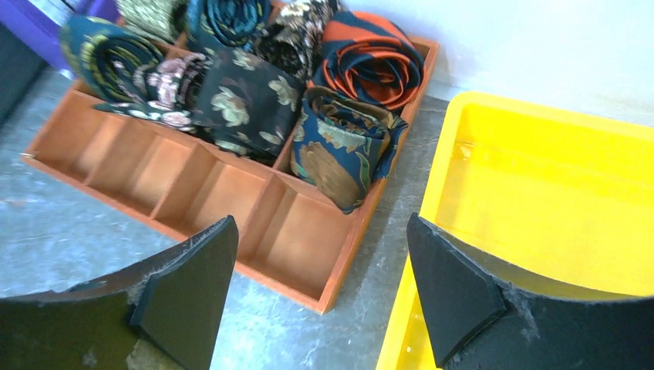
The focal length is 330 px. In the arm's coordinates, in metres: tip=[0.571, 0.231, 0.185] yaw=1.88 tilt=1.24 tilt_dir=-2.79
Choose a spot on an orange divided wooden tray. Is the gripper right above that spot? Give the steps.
Orange divided wooden tray: pixel (185, 194)
Where the gripper would land: (341, 259)
Error right in the picture ≈ -0.151 m
Error up in the picture ≈ 0.068 m
Picture right, in the arm's axes = (cos(yaw), sin(yaw)) = (cos(1.88), sin(1.88)) = (-0.304, 0.953)
Picture up, in the arm's axes = (-sin(yaw), cos(yaw)) = (-0.953, -0.304)
Move = error right × picture right + error up × picture up = -0.151 × (-0.304, 0.953) + 0.068 × (-0.953, -0.304) = (-0.019, -0.165) m
Goal = tip + move = (0.571, 0.231) + (-0.019, -0.165) = (0.552, 0.066) m
Length of the move = √((-0.019)² + (-0.165)²) = 0.166 m
Lined up (within 0.02 m)? 0.166 ≥ 0.02, so no
